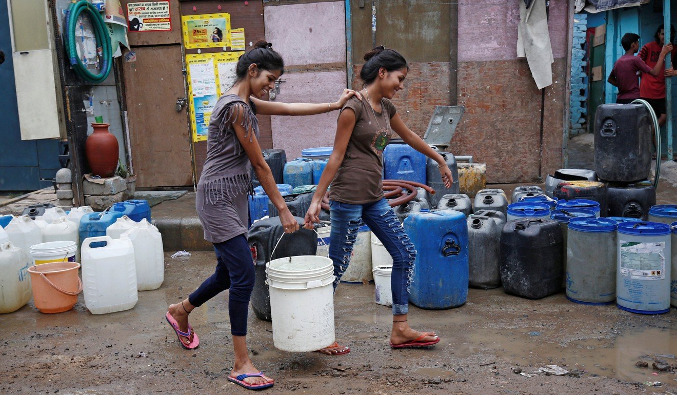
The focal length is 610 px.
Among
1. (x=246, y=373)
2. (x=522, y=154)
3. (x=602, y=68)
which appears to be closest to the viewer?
(x=246, y=373)

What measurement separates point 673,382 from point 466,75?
20.1 ft

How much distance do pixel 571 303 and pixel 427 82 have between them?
4.85 meters

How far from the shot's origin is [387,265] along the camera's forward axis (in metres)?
5.09

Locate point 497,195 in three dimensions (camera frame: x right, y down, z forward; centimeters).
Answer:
(162, -2, 621)

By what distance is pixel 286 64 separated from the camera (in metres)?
9.01

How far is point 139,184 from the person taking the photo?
9.63 meters

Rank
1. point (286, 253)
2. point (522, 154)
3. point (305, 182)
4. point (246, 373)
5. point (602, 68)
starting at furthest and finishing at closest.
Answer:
1. point (602, 68)
2. point (522, 154)
3. point (305, 182)
4. point (286, 253)
5. point (246, 373)

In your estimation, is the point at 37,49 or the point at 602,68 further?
the point at 602,68

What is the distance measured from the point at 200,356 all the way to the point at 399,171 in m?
3.91

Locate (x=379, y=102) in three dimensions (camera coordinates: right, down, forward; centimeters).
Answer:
(27, -62, 398)

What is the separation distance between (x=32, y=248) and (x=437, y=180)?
4.53 metres

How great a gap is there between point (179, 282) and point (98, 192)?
2.87 meters

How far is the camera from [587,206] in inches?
214

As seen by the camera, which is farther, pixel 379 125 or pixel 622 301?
pixel 622 301

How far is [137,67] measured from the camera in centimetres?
929

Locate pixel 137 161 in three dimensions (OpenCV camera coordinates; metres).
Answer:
(-3.16, -0.56, 9.55)

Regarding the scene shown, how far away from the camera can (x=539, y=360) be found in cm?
382

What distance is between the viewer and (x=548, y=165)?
9.04 metres

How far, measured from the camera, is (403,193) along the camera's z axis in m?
6.35

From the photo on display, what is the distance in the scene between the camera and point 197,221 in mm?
7078

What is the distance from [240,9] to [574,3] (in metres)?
4.78

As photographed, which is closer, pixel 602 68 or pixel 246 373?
pixel 246 373
